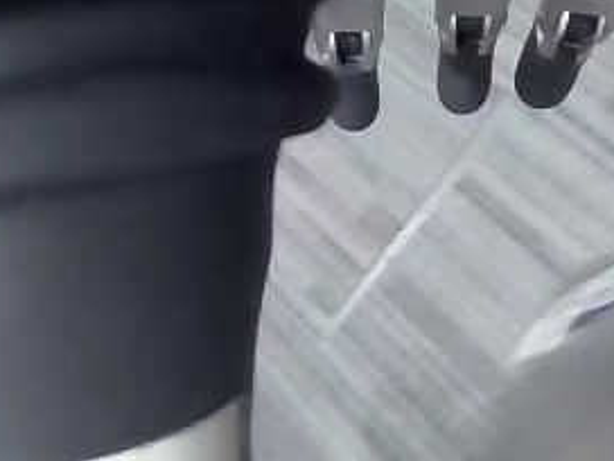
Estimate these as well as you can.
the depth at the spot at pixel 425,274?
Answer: It's 65.7 centimeters away.
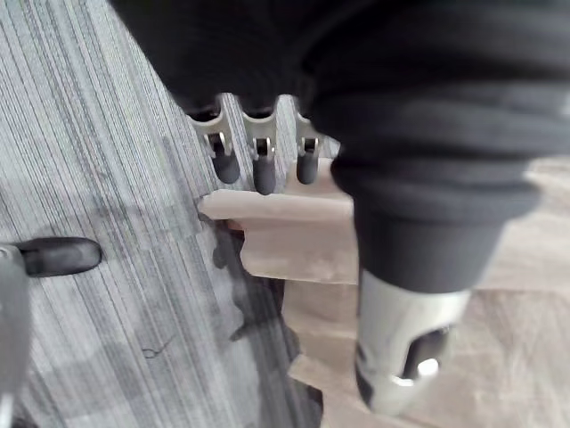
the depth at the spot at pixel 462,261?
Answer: It's 6.2 centimeters away.
